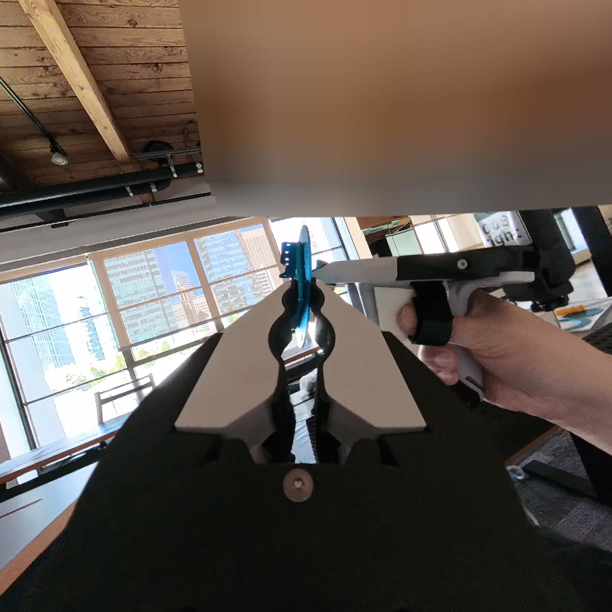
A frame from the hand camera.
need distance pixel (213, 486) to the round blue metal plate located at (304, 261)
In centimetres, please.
10.6 cm
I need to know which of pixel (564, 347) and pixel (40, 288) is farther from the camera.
Pixel (40, 288)
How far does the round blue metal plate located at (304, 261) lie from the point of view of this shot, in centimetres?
13.7 cm
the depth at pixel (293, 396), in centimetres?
99.6 cm
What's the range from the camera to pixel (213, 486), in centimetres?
5.0 cm
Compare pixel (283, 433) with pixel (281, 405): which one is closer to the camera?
Pixel (281, 405)
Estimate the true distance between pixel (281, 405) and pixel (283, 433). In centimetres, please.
52.1 cm
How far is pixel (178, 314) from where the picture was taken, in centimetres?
368.1 cm
